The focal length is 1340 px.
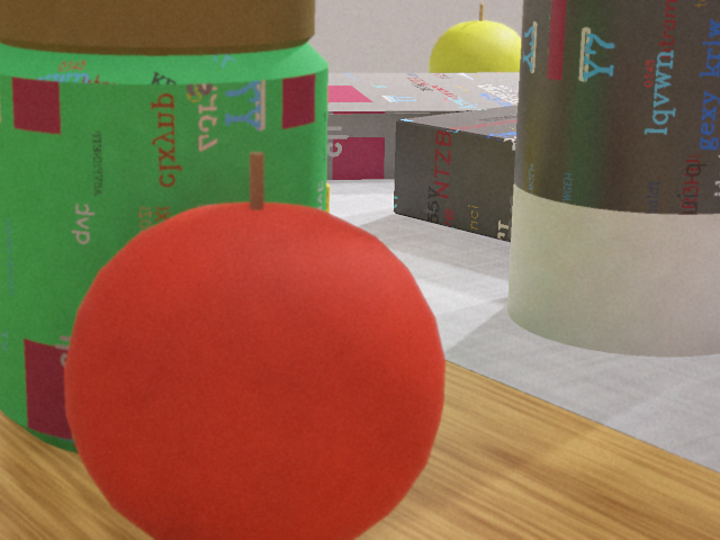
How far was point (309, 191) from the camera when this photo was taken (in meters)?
0.29

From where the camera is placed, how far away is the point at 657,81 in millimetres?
349

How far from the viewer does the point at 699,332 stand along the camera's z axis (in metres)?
0.37

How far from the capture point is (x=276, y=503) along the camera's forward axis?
0.723 feet

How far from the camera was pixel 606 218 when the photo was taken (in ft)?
1.19

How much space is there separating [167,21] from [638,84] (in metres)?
0.14

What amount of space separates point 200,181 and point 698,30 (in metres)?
0.15

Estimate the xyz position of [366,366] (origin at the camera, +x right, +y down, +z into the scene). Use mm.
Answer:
(1, 16, 221)

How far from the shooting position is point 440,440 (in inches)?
12.11

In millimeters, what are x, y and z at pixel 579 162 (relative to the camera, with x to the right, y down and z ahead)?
(59, -29, 363)

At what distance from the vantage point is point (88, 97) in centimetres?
26.6

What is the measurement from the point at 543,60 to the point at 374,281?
15.8 centimetres

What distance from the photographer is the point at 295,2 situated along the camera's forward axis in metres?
0.28

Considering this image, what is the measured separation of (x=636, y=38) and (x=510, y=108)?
0.698 ft

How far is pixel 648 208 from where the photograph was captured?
35.8 centimetres

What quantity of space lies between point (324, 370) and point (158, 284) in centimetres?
3.2

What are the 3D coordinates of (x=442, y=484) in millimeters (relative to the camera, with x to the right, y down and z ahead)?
(18, 45, 284)
